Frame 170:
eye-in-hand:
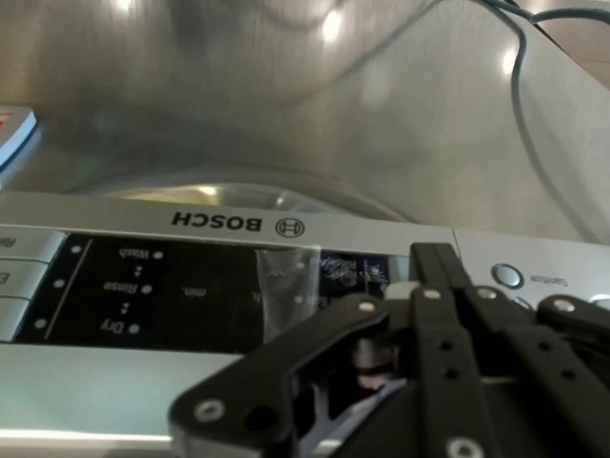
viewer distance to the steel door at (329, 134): 297 mm
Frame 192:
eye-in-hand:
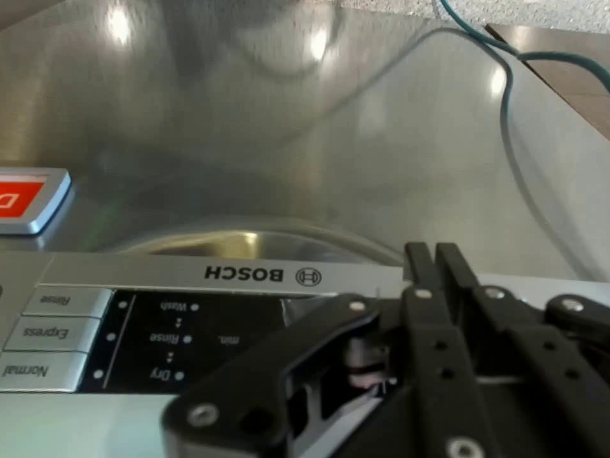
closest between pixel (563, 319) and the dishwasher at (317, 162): pixel (563, 319)
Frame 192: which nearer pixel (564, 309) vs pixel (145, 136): pixel (564, 309)
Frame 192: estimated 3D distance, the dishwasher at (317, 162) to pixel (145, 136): 126 mm
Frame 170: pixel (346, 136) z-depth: 298 mm
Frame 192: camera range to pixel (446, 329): 103 mm
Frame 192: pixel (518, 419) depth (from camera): 83 mm
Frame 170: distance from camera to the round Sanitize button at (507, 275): 181 mm
